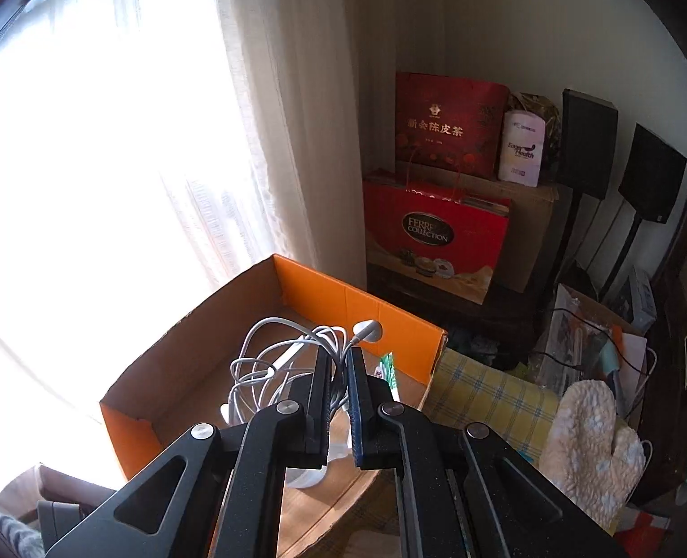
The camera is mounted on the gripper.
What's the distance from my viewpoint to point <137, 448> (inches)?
7.3in from the camera.
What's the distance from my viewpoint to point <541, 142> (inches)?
15.8in from the camera.
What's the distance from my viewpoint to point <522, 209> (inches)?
18.4in from the camera.
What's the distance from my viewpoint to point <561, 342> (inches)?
16.9in from the camera.
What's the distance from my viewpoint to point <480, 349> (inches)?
23.9in from the camera.
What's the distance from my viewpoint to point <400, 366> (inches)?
11.7in from the camera.
